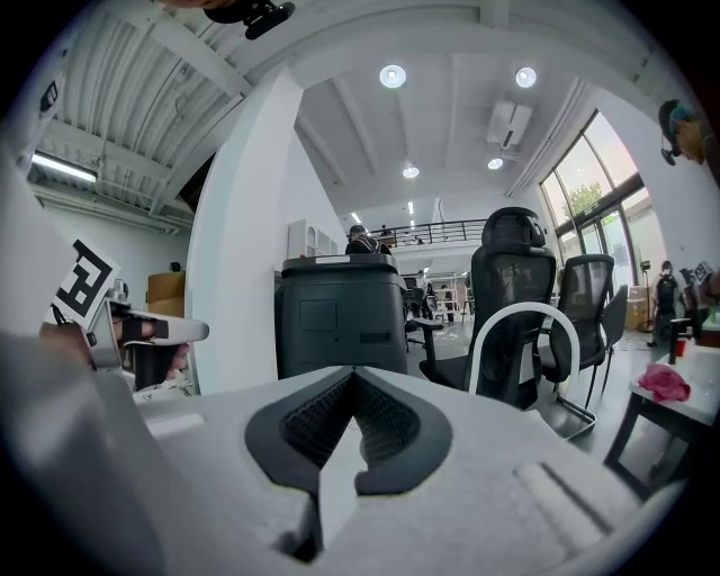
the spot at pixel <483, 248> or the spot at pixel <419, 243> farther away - The spot at pixel <419, 243>.
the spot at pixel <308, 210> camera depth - 8 ft.
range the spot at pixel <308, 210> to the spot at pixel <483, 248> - 9 ft.
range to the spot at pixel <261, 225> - 2 ft.
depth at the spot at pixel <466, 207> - 17 ft.
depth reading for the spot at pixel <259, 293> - 2 ft.
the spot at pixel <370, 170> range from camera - 18 ft.
